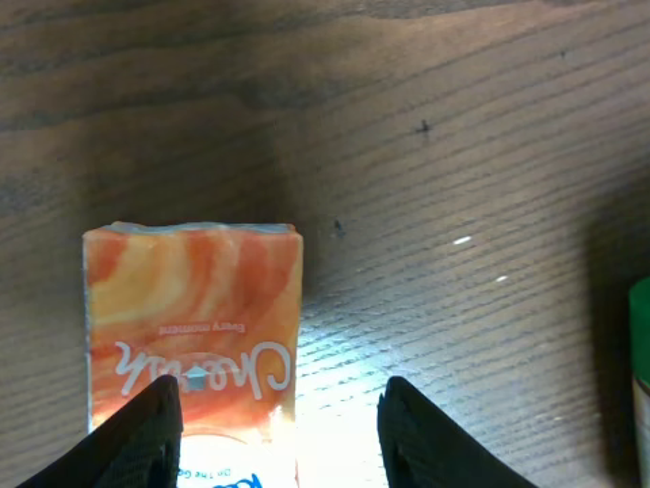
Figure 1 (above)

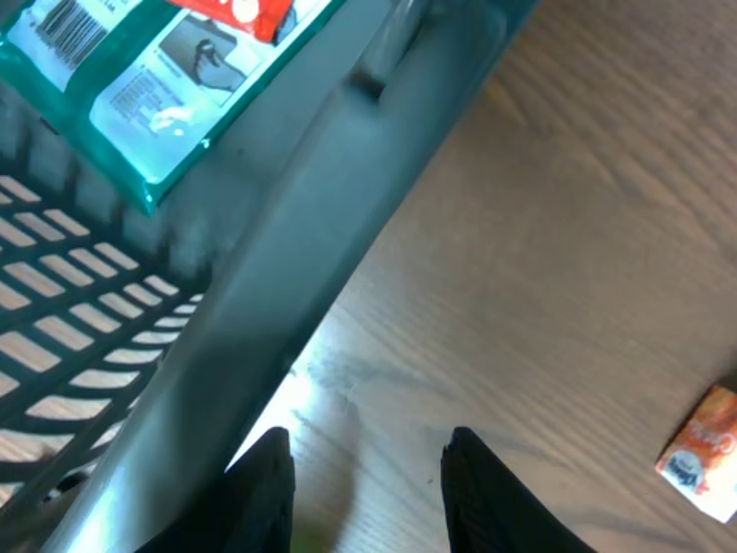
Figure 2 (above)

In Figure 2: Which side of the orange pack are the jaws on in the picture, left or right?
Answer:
left
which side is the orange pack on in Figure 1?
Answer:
left
